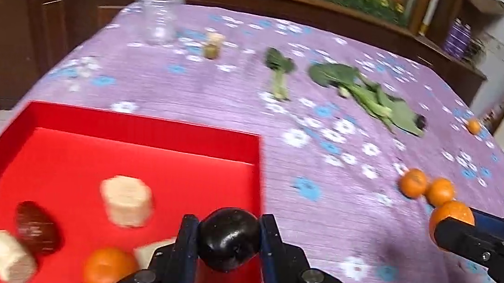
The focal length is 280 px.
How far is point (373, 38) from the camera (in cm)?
125.9
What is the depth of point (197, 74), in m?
0.38
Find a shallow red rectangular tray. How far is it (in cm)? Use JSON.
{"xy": [138, 120], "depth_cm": 24.1}
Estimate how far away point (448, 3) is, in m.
1.12
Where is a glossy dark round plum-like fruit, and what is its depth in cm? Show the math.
Location: (229, 238)
Edge pixels: (228, 207), (228, 272)
Size in pixels = 272 - 207 = 65 px
Actual size ≈ 2.7 cm
Distance = focal length · actual size / size in pixels = 280 · 2.7 / 65 = 11.6 cm
